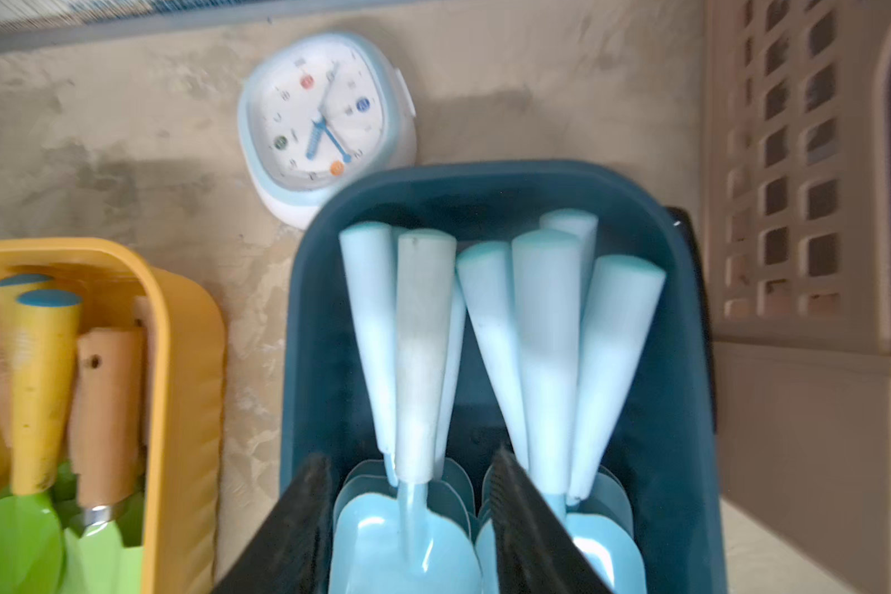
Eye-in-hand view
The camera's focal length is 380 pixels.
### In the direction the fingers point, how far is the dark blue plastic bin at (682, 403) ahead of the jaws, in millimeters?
about 47 mm

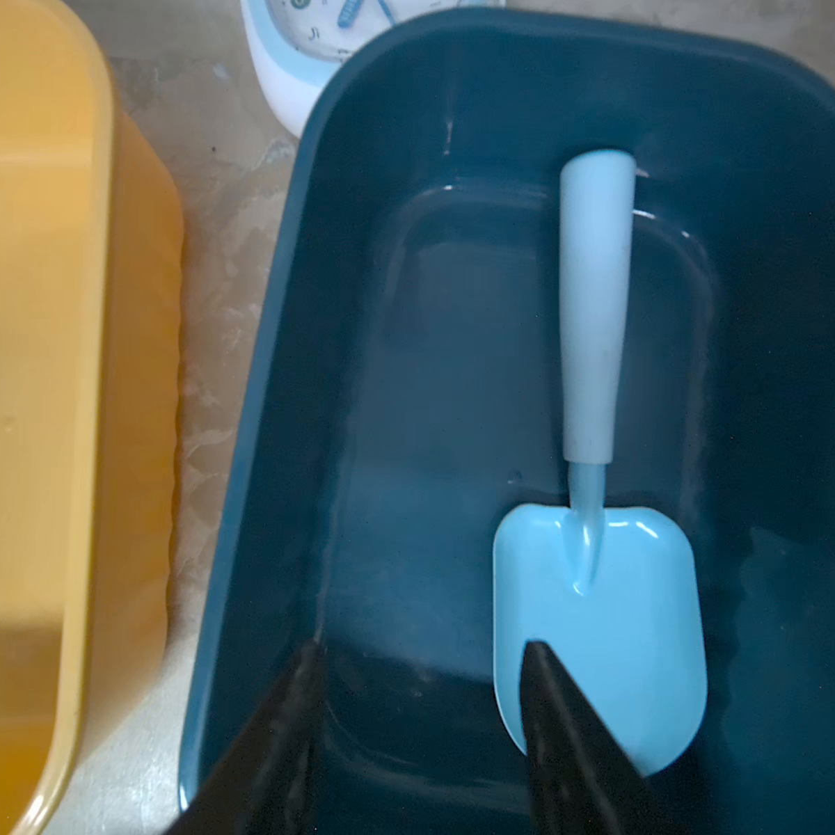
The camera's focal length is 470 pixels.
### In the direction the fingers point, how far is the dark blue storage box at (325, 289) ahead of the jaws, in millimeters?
about 90 mm

